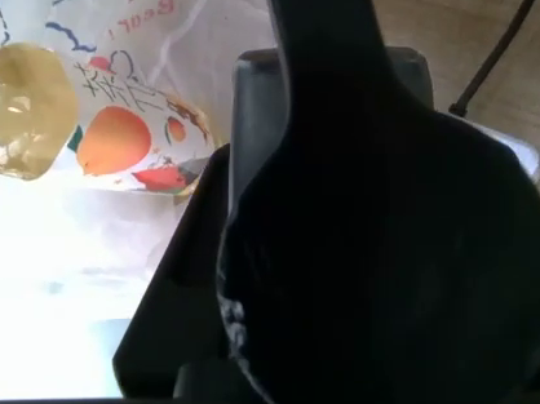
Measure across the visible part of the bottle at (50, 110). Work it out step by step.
True size ≈ 6.1 cm
Endpoints: (26, 180), (68, 61)
Size in the image = √((68 − 26)² + (180 − 61)²) = 126 px
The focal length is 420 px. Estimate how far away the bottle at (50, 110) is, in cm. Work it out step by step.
Distance from the camera = focal length × true size / size in the image = 420 × 6.1 / 126 = 20.3 cm
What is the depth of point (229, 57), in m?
0.31
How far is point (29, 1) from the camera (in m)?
0.20
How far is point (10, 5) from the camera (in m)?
0.20
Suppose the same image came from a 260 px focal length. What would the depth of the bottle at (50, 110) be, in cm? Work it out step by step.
Distance from the camera = focal length × true size / size in the image = 260 × 6.1 / 126 = 12.6 cm
